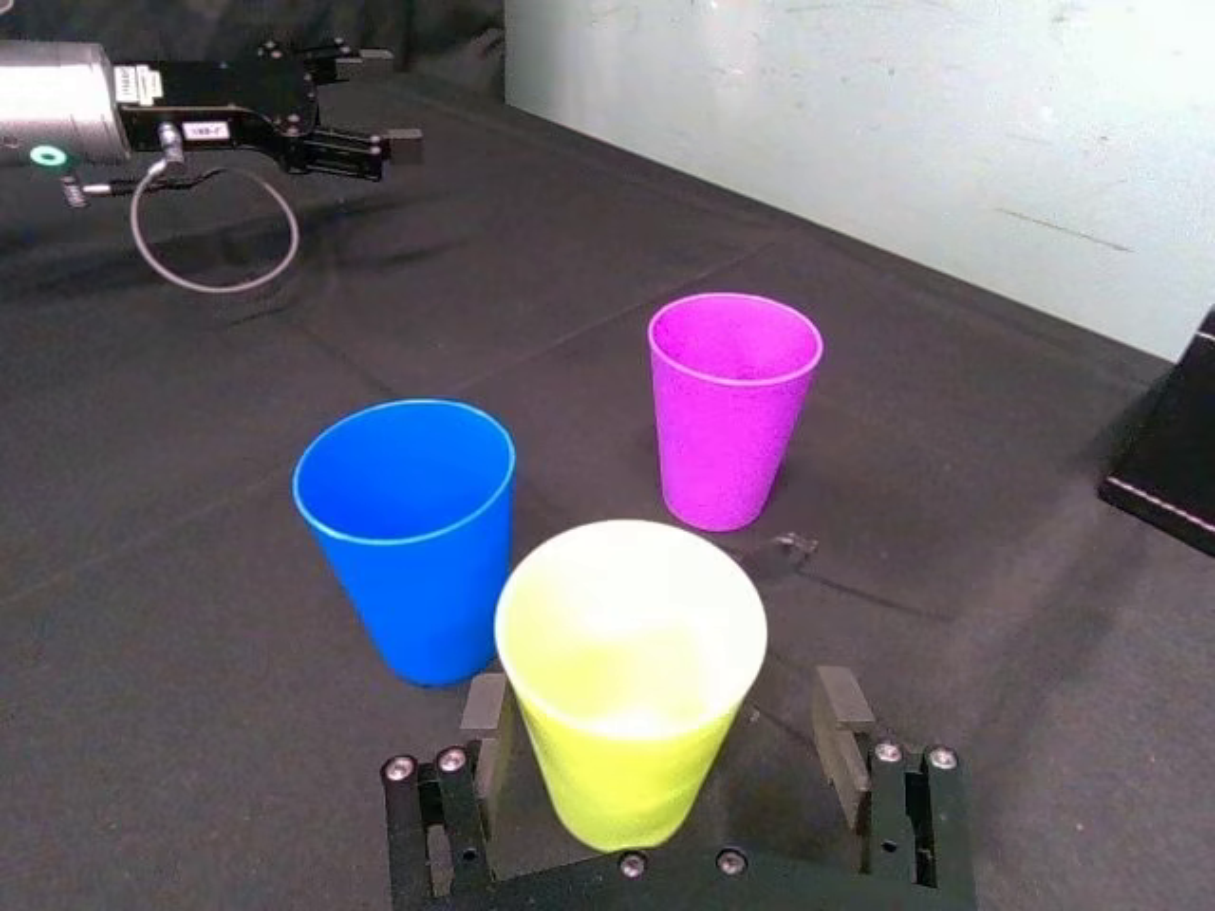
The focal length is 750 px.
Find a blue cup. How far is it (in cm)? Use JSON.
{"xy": [403, 488], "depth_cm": 25.7}
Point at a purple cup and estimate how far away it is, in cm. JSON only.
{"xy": [735, 359], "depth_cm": 31.7}
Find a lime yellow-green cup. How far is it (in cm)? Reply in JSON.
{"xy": [631, 627], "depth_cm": 21.1}
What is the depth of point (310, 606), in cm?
28.0
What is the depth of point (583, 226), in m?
0.542
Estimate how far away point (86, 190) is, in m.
0.417
